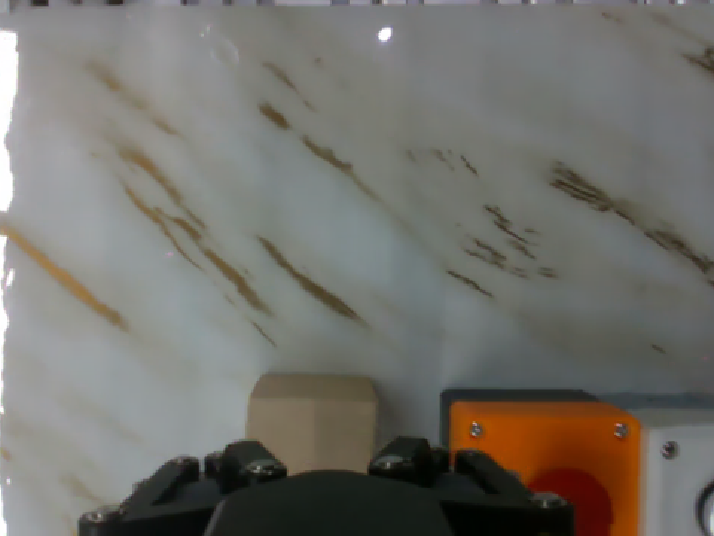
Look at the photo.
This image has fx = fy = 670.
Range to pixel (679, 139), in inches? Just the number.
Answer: 14.3
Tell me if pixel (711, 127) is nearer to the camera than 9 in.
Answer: No.
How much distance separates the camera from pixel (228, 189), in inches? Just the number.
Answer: 14.0
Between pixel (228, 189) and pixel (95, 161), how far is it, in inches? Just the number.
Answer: 2.8
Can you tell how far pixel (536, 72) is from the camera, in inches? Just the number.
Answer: 14.1
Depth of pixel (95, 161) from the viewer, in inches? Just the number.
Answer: 13.8
